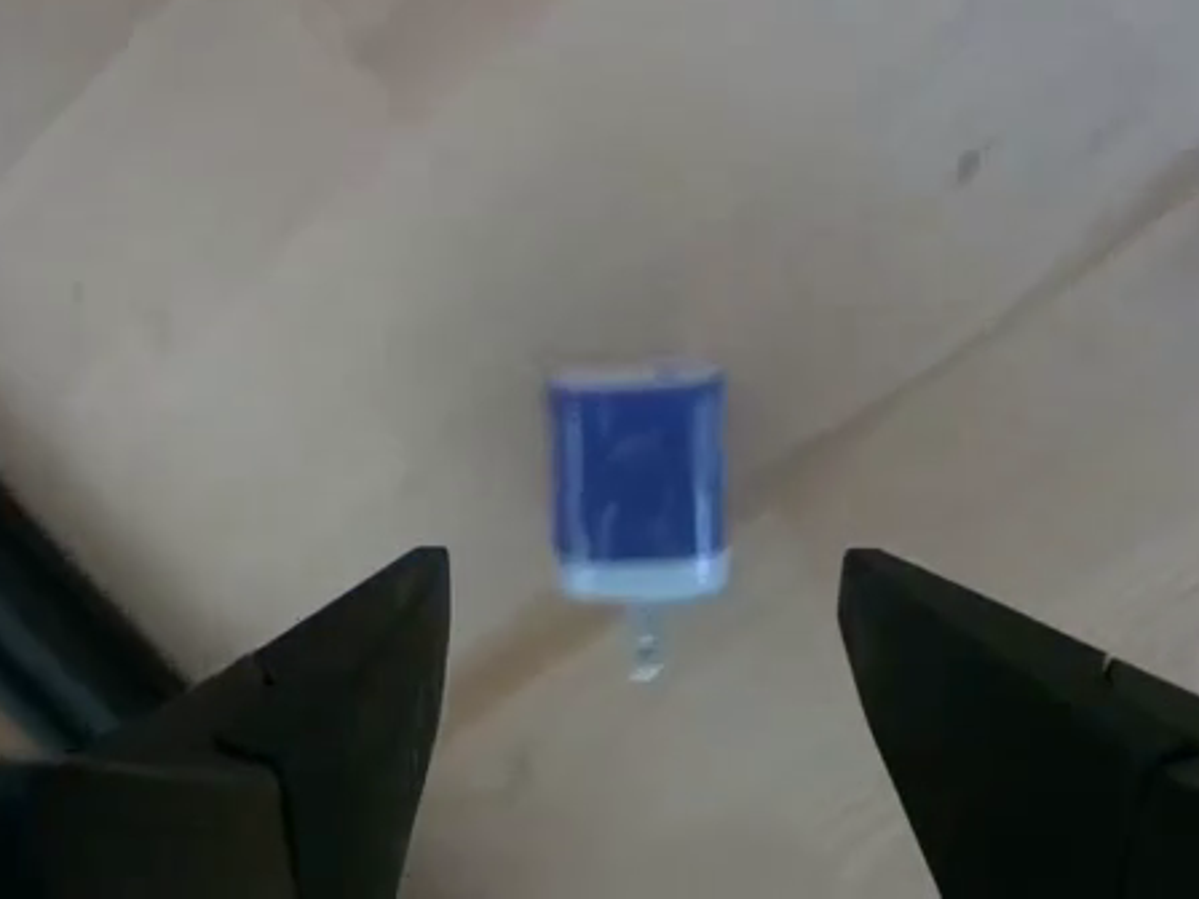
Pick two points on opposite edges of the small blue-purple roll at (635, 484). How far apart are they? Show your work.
True size: about 2.6 cm
Edge pixels: (556, 486), (725, 483)
Apparent size = sqrt((725 - 556)^2 + (486 - 483)^2) = 169 px
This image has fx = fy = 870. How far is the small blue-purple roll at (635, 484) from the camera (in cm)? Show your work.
Depth = focal length * true size / apparent size = 870 * 2.6 / 169 = 13.4 cm
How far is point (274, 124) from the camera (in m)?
0.15
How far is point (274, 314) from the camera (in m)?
0.16
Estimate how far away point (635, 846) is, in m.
0.18
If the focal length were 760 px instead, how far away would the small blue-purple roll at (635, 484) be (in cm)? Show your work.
Depth = focal length * true size / apparent size = 760 * 2.6 / 169 = 11.7 cm
